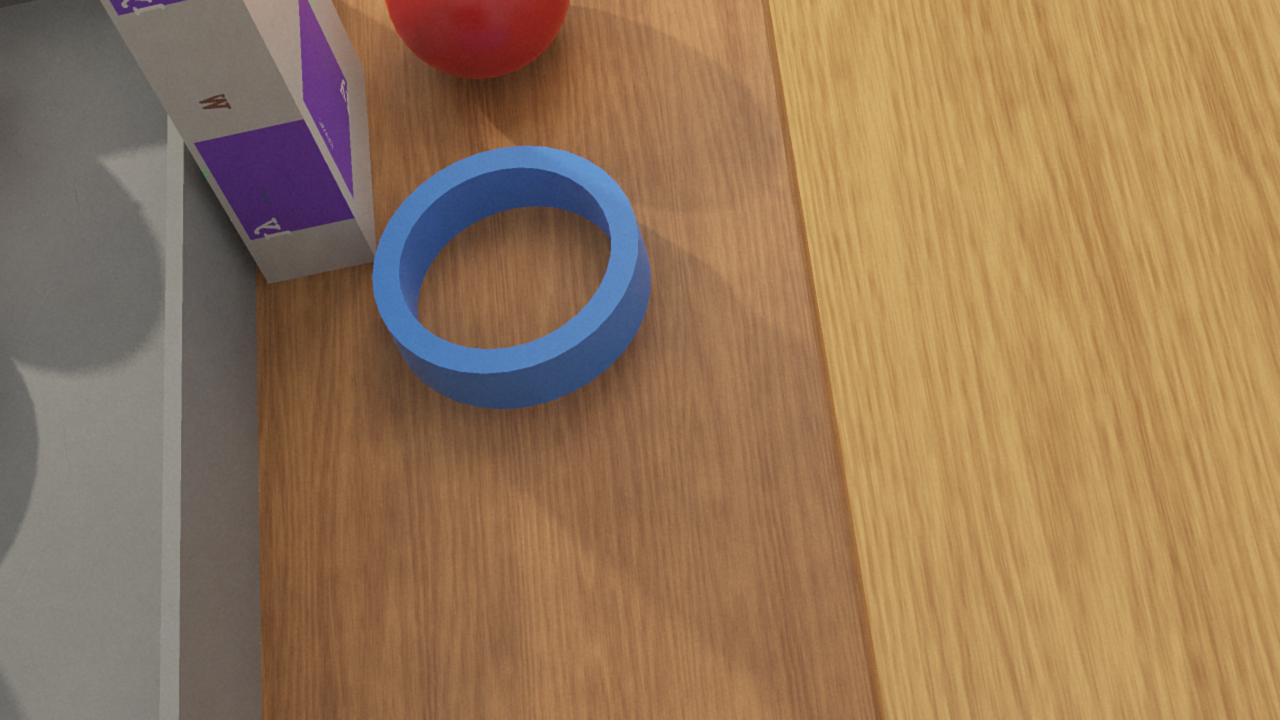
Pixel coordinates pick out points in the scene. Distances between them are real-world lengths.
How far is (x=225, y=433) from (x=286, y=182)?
0.091 meters

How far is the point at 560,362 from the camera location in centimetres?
76.6

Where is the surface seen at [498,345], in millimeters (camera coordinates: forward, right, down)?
(799, -50, -5)

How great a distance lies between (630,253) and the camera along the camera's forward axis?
0.779 metres

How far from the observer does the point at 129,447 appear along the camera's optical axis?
0.802 m

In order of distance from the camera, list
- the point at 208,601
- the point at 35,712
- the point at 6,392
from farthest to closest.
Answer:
the point at 6,392 → the point at 35,712 → the point at 208,601

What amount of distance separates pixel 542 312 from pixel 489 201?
50 mm

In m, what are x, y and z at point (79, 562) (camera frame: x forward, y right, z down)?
(0.781, -0.193, 0.070)

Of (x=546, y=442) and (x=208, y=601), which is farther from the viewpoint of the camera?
(x=546, y=442)

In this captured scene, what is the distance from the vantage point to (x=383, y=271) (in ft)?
2.609

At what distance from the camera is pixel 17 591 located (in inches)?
30.70

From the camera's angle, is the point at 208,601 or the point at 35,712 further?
the point at 35,712

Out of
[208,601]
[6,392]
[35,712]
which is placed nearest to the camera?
[208,601]

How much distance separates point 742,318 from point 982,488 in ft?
2.266

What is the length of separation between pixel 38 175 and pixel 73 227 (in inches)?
1.28

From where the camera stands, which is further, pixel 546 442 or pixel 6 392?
pixel 6 392

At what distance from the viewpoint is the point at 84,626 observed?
767 mm

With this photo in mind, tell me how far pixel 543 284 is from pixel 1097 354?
29.49 inches

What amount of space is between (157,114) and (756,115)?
0.236 metres

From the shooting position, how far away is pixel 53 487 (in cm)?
80.0

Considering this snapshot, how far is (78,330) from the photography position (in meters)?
0.834

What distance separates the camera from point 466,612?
0.746 metres

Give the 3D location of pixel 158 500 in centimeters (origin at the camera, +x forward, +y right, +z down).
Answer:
(78.8, -16.7, 4.9)
